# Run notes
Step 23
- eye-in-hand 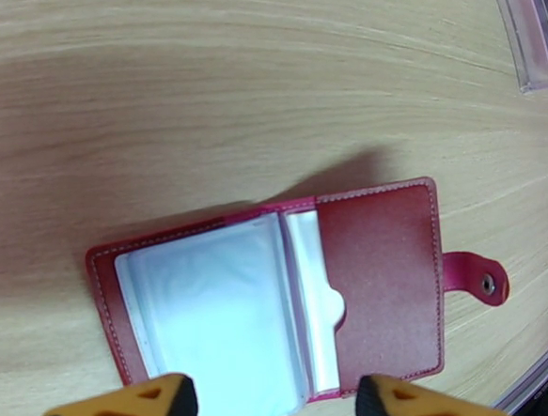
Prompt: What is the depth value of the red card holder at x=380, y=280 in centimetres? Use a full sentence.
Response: Measured from the camera, the red card holder at x=380, y=280 is 17.6 centimetres away.

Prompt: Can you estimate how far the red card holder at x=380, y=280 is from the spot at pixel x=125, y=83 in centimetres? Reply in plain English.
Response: Straight-line distance, the spot at pixel x=125, y=83 to the red card holder at x=380, y=280: 13.9 centimetres.

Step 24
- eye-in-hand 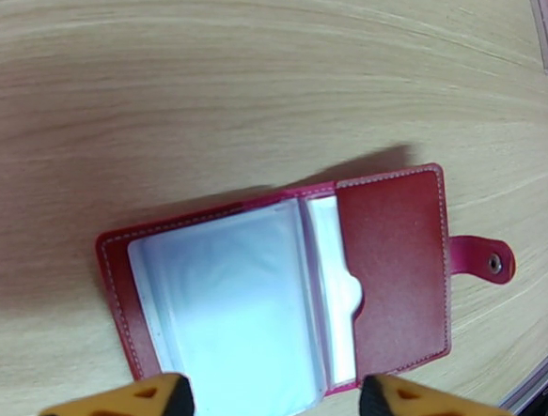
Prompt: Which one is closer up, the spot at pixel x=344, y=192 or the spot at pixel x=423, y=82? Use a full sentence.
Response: Out of the spot at pixel x=344, y=192 and the spot at pixel x=423, y=82, closest to the camera is the spot at pixel x=344, y=192.

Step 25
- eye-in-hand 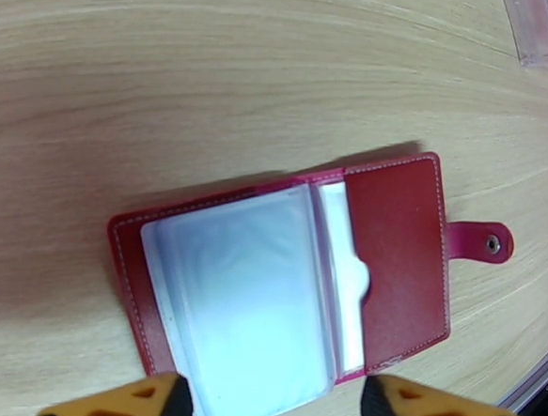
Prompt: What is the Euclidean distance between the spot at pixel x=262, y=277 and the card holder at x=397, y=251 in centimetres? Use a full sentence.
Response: The straight-line distance between the spot at pixel x=262, y=277 and the card holder at x=397, y=251 is 6.9 centimetres.

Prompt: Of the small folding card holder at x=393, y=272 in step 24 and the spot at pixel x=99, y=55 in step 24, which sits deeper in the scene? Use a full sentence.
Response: Between the small folding card holder at x=393, y=272 in step 24 and the spot at pixel x=99, y=55 in step 24, the more distant from the lens is the small folding card holder at x=393, y=272 in step 24.

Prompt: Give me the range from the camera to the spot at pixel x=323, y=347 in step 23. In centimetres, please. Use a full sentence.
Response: The distance between the lens and the spot at pixel x=323, y=347 in step 23 is 17.6 centimetres.

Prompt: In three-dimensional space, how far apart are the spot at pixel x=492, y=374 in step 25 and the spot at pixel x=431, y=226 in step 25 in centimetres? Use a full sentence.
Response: As the crow flies, the spot at pixel x=492, y=374 in step 25 to the spot at pixel x=431, y=226 in step 25 is 17.1 centimetres.

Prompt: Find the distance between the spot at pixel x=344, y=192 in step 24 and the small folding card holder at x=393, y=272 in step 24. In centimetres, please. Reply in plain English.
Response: Straight-line distance, the spot at pixel x=344, y=192 in step 24 to the small folding card holder at x=393, y=272 in step 24: 4.6 centimetres.

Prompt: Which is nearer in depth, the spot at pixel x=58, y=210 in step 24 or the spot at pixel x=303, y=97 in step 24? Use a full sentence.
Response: Comparing the spot at pixel x=58, y=210 in step 24 and the spot at pixel x=303, y=97 in step 24, the smaller distance from the camera belongs to the spot at pixel x=58, y=210 in step 24.

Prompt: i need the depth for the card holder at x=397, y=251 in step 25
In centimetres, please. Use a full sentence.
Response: From where the picture was taken, the card holder at x=397, y=251 in step 25 is about 18.0 centimetres away.

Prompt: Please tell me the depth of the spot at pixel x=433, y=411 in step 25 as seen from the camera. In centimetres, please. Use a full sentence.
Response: Judging by eye, the spot at pixel x=433, y=411 in step 25 is 7.0 centimetres from the camera.

